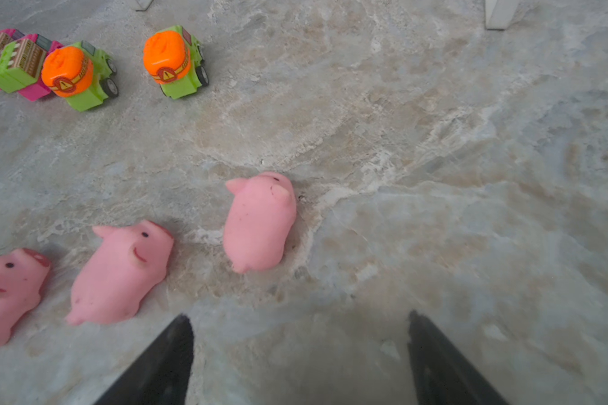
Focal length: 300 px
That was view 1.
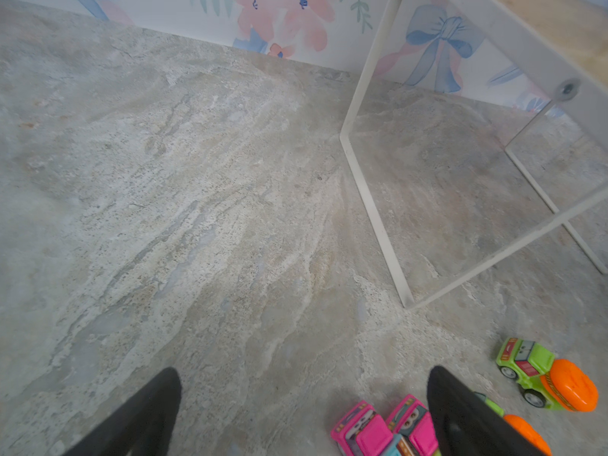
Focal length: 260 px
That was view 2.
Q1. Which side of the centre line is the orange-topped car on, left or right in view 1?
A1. left

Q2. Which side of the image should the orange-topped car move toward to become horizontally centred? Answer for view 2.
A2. left

